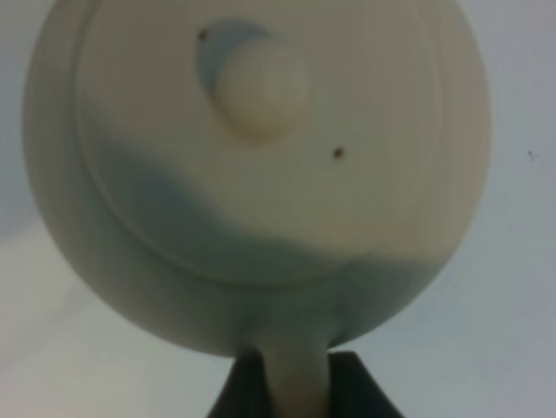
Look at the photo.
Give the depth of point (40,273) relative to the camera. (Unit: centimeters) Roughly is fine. 24 centimeters.
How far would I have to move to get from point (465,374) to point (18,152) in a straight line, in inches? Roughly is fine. 10 inches.
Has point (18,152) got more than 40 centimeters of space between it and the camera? Nope.
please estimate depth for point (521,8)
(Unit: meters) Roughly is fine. 0.29 meters.
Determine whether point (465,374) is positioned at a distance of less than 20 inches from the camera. Yep.
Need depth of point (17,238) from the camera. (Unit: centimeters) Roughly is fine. 22 centimeters.
